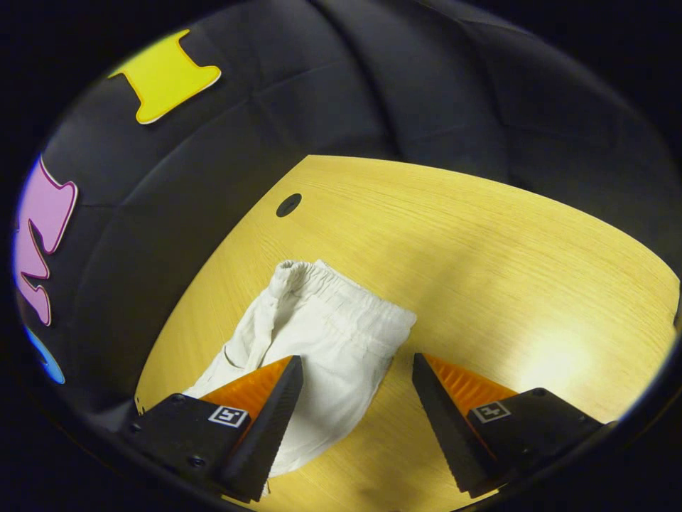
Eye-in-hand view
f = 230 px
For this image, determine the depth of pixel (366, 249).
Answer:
9.6 in
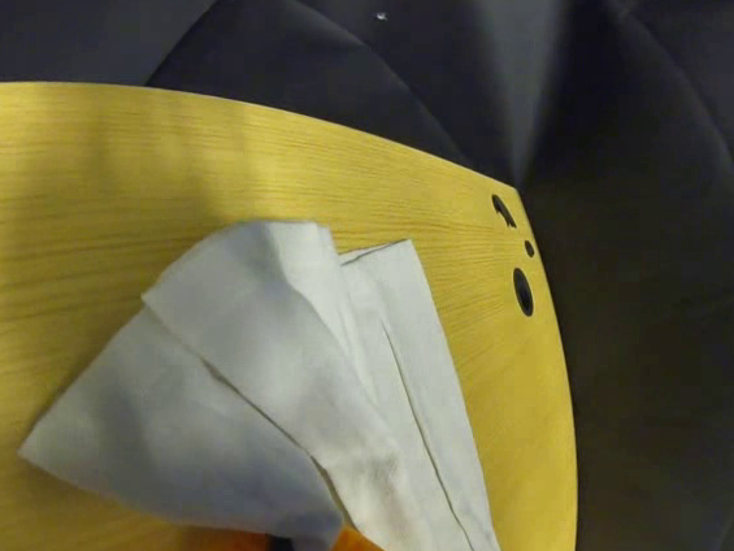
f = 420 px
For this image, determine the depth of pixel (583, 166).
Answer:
18.7 in
